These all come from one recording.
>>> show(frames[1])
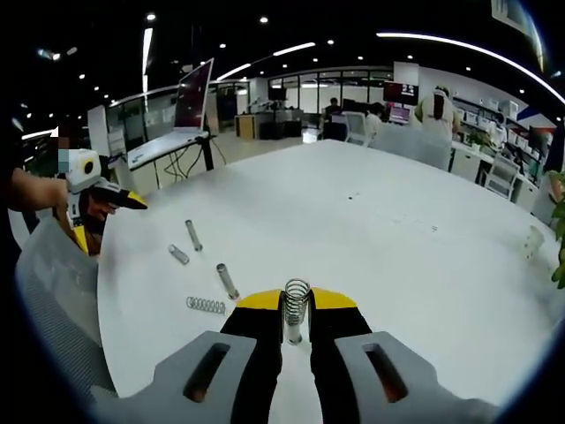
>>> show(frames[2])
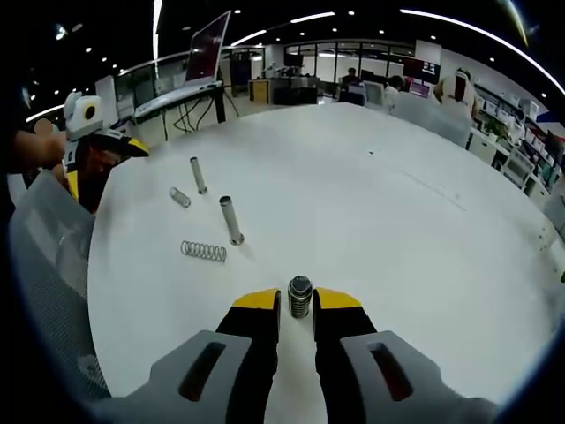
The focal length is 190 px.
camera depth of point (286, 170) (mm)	320
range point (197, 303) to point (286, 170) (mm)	248
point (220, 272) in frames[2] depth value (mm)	170
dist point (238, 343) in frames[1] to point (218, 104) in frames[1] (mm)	6590
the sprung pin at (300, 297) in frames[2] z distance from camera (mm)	111
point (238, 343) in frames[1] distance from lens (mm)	53
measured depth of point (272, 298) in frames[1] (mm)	94
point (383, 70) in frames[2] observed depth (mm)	3722
